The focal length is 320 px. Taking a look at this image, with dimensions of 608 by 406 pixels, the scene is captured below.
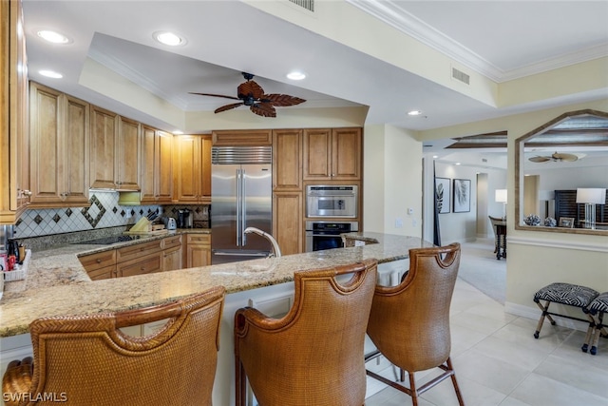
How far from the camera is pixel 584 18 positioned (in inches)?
90.0

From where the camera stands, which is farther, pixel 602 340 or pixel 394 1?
pixel 602 340

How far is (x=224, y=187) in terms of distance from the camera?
4352mm

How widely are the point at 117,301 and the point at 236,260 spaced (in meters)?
3.33

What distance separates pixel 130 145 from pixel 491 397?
423cm

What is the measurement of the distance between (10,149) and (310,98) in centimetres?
339

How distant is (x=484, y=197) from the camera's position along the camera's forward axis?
10023 millimetres

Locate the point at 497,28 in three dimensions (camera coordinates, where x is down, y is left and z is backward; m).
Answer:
(-1.32, -1.47, -2.39)

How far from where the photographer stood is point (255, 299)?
1.53 meters

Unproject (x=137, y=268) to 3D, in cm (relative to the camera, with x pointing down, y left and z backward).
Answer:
(71, 182, -343)

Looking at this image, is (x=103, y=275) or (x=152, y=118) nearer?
(x=103, y=275)

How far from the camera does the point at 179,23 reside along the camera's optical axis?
5.59ft

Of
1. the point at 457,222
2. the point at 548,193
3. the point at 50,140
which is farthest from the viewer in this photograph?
the point at 457,222

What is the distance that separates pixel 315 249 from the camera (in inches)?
168

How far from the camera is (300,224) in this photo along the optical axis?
169 inches

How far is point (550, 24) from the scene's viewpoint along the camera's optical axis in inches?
92.5

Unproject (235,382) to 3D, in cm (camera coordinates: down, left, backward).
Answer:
(84, 32, -148)

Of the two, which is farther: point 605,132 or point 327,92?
point 605,132

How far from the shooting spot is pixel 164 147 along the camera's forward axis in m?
4.46

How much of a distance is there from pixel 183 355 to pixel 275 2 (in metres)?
1.67

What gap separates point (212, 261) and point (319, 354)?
3.49 meters

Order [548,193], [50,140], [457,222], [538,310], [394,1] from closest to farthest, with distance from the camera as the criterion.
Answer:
[394,1]
[50,140]
[538,310]
[548,193]
[457,222]

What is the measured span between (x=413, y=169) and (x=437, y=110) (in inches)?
43.6
